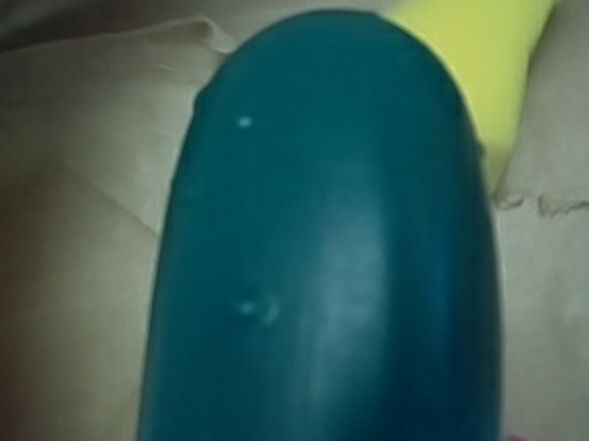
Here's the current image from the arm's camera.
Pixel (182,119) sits eight inches from the camera.
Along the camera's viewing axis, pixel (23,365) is seven inches out.
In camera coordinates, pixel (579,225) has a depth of seven inches.
